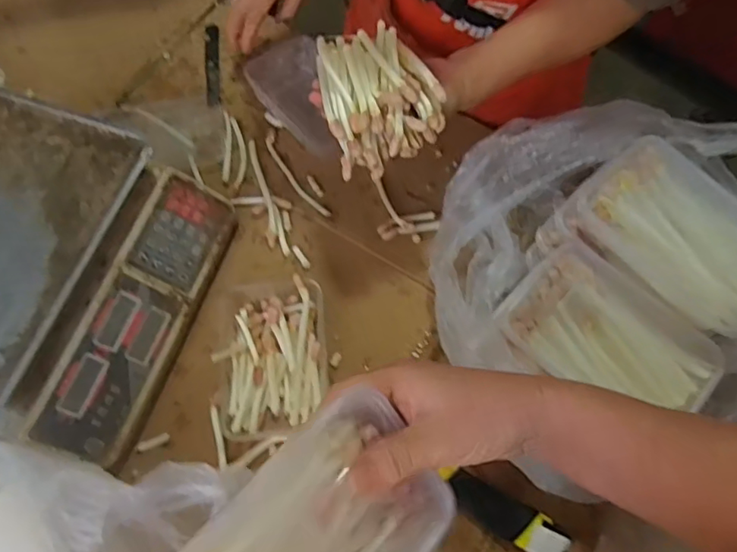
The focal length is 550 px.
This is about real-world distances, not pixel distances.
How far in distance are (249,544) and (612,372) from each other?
33.2 centimetres

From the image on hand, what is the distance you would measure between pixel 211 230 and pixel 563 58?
41.6 cm

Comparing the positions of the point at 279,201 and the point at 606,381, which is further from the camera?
the point at 279,201

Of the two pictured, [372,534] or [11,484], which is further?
[11,484]

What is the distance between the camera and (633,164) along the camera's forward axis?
1.625ft

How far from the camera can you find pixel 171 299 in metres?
0.595

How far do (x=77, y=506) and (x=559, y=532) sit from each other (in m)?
0.436

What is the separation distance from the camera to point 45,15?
2.473 feet

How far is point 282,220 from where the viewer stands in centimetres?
66.9

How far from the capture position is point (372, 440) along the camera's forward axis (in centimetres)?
32.2

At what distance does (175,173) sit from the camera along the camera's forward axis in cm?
61.2

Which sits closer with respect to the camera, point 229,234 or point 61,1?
point 229,234

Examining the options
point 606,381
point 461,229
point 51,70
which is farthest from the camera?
point 51,70

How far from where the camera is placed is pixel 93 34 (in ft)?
2.458

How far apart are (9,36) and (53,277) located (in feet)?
1.380

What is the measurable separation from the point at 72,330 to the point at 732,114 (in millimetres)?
1758

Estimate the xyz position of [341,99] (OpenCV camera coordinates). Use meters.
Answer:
(-0.026, -0.168, 0.522)

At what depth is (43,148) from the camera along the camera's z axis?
0.576 metres

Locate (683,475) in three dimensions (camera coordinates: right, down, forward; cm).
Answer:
(18.1, 11.5, 32.3)

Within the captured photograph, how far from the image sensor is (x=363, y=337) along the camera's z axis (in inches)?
24.57

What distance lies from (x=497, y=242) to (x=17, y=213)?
1.668 feet

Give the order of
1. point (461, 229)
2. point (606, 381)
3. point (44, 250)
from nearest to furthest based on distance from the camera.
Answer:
1. point (606, 381)
2. point (44, 250)
3. point (461, 229)

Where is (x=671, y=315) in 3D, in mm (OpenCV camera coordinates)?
(262, 35, 485)
